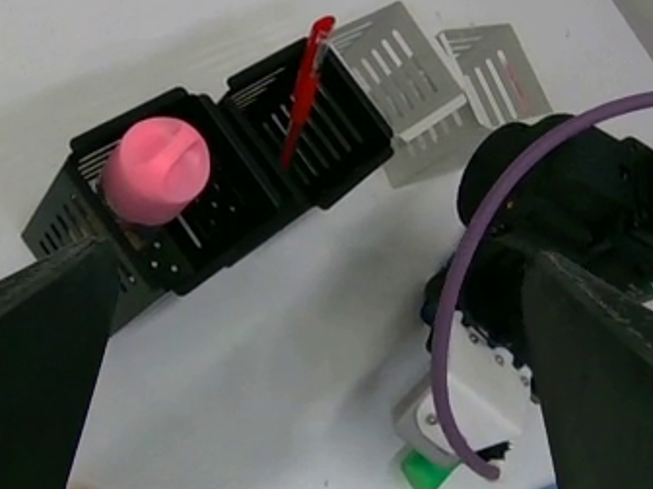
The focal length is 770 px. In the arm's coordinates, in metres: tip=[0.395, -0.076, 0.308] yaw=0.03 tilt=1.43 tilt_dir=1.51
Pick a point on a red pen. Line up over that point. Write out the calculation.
Red pen: at (313, 53)
Where the gripper would land: (22, 469)
Error right in the image ≈ 0.092 m
Error up in the image ≈ 0.216 m
Image right, in the arm's axes = (cos(yaw), sin(yaw)) = (cos(0.03), sin(0.03)) = (1.000, 0.030)
Image up, in the arm's axes = (-sin(yaw), cos(yaw)) = (-0.030, 1.000)
Move = error right × image right + error up × image up = 0.092 × (1.000, 0.030) + 0.216 × (-0.030, 1.000) = (0.086, 0.219) m
New position = tip + move = (0.395, -0.076) + (0.086, 0.219) = (0.481, 0.143) m
Distance to move = √(0.086² + 0.219²) = 0.235 m
Already lined up (within 0.02 m)? 0.235 ≥ 0.02, so no
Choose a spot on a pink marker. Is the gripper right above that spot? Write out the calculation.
Pink marker: at (158, 167)
Where the gripper would land: (22, 469)
Error right in the image ≈ 0.009 m
Error up in the image ≈ 0.106 m
Image right, in the arm's axes = (cos(yaw), sin(yaw)) = (cos(0.03), sin(0.03)) = (1.000, 0.030)
Image up, in the arm's axes = (-sin(yaw), cos(yaw)) = (-0.030, 1.000)
Move = error right × image right + error up × image up = 0.009 × (1.000, 0.030) + 0.106 × (-0.030, 1.000) = (0.006, 0.106) m
New position = tip + move = (0.395, -0.076) + (0.006, 0.106) = (0.401, 0.030) m
Distance to move = √(0.006² + 0.106²) = 0.106 m
Lined up (within 0.02 m)? 0.106 ≥ 0.02, so no
